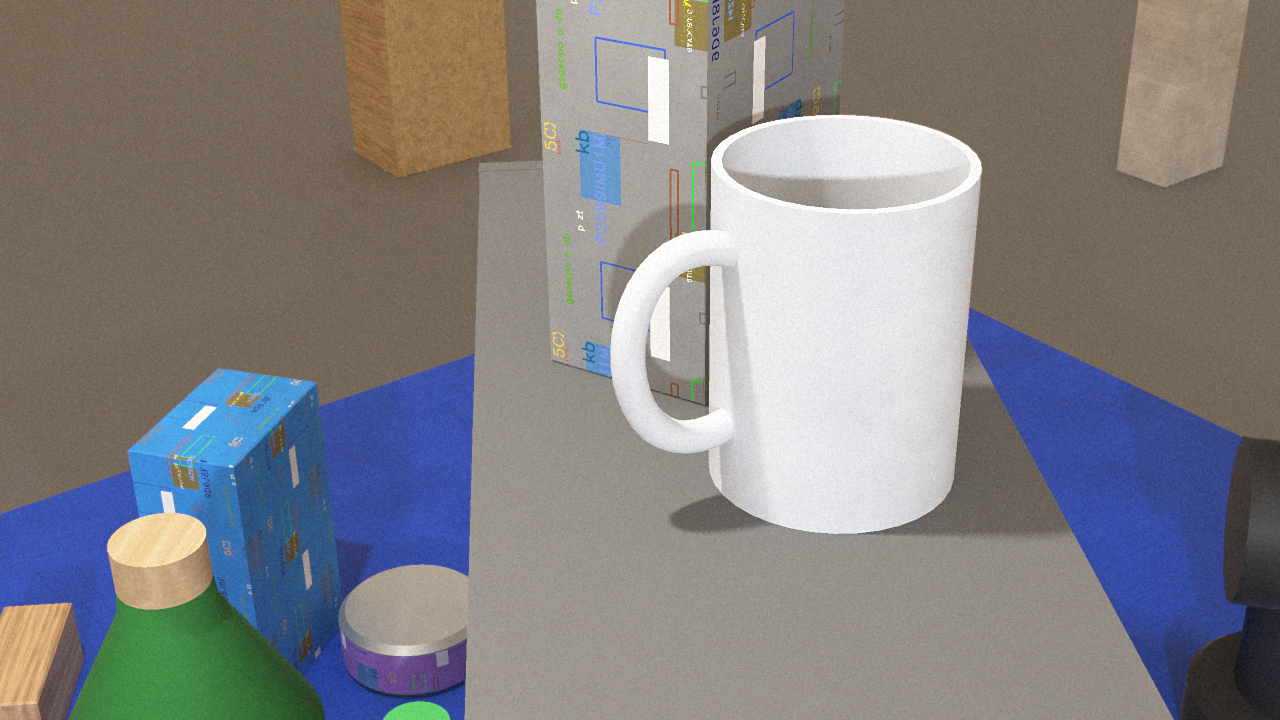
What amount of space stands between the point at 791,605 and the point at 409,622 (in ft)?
1.672

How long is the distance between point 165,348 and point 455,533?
1.932 metres

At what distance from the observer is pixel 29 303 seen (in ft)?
9.961

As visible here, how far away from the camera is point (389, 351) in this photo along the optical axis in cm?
285.4

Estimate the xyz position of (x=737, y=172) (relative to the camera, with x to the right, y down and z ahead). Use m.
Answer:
(0.029, -0.056, 0.502)

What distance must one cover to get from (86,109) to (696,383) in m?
3.700

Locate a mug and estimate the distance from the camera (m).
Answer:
[822,321], 0.462 m

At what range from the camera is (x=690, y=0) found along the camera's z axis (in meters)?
0.499

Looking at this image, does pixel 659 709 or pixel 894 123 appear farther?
pixel 894 123

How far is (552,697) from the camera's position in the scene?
16.92 inches

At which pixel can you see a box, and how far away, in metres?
[253, 501], 0.866 metres

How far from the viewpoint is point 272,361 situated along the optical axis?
2827 mm

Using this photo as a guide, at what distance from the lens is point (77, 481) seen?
8.194ft

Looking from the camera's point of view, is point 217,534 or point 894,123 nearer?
point 894,123

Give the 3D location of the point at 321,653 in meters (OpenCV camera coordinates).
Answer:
(-0.185, 0.170, 0.969)

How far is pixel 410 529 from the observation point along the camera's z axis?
42.57 inches

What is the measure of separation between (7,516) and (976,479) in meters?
0.783

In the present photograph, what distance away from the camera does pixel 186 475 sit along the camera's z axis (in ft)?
2.799

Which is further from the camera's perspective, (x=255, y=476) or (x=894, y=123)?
(x=255, y=476)
